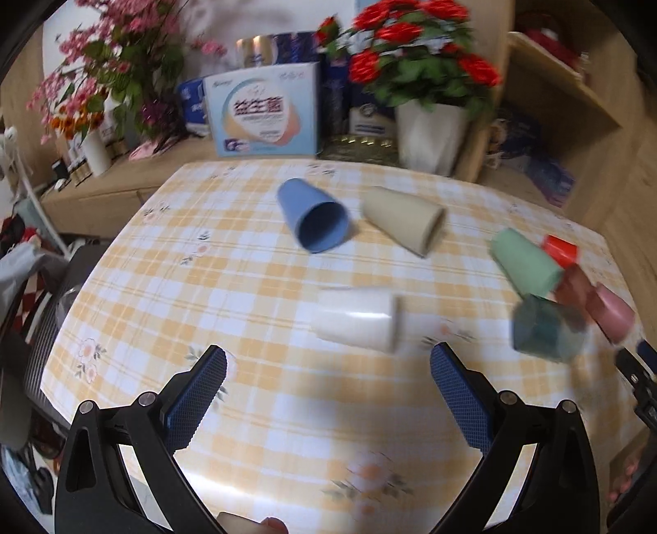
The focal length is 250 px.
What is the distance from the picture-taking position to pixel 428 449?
0.170m

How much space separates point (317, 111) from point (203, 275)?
44.2 cm

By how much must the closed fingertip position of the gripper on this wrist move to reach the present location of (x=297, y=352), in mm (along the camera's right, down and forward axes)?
(-29, 42, 104)

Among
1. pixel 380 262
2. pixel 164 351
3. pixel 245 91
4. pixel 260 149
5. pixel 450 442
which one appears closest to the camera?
pixel 450 442

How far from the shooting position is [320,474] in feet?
0.526

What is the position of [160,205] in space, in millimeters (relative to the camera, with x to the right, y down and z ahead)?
(-325, -132, 403)

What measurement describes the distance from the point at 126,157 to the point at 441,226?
1126mm

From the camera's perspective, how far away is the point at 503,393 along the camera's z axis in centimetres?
6.5

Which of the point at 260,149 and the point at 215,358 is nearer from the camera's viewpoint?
the point at 215,358

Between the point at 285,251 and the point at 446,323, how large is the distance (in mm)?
214

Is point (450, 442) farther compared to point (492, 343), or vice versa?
point (492, 343)

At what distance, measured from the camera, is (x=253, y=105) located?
18.71 inches

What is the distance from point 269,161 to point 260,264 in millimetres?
300

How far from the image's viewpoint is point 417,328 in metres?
0.252

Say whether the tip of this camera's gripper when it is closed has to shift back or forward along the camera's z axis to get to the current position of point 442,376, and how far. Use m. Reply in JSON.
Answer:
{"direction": "back", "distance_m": 0.036}

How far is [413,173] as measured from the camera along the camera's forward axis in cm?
47.5

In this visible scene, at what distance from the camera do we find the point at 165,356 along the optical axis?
220 millimetres

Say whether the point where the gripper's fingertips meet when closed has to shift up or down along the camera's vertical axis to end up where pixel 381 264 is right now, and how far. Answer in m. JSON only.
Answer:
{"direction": "up", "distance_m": 0.046}

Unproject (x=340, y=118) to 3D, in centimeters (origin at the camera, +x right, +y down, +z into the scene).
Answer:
(3.8, -43.6, 61.7)

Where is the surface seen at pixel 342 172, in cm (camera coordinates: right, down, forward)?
(2.9, -19.4, 46.1)

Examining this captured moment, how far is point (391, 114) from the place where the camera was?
60.7 cm

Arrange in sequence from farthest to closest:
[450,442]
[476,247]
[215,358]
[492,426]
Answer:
[476,247] > [450,442] > [215,358] > [492,426]

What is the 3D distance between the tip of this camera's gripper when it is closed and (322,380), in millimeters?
107

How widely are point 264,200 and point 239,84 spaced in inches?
12.98

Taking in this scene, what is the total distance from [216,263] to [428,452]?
319 mm

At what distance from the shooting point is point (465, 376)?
7.9cm

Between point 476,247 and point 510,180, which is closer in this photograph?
point 476,247
